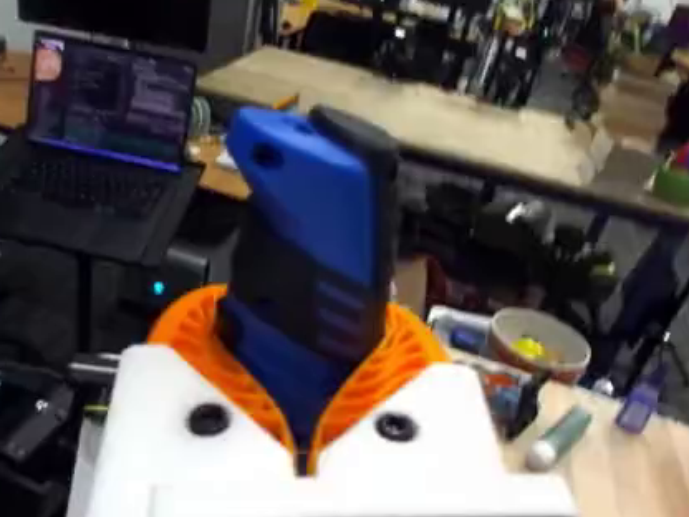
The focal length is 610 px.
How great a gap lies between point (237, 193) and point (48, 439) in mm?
1084

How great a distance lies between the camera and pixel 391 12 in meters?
3.711

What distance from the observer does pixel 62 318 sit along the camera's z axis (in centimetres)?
200.5

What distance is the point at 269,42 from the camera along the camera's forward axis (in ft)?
10.103

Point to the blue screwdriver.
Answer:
[313, 246]

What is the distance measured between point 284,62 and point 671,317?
1.819 metres

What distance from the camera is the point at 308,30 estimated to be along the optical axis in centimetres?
381.3

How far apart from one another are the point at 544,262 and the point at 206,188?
1.659 m

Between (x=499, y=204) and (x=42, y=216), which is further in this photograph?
(x=499, y=204)

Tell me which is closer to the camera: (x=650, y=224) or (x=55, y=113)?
(x=55, y=113)

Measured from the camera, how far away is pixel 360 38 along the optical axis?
3.755 meters

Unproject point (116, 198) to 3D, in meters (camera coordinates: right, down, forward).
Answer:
(-0.403, -0.107, 1.038)

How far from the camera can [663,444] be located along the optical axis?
845mm

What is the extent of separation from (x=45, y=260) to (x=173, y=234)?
4.964ft

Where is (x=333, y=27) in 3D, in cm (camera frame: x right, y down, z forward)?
(-7.2, -144.0, 376.7)

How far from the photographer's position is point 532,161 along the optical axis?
2.146 meters

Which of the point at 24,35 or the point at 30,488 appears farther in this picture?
the point at 24,35

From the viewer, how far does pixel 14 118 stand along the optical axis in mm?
1518
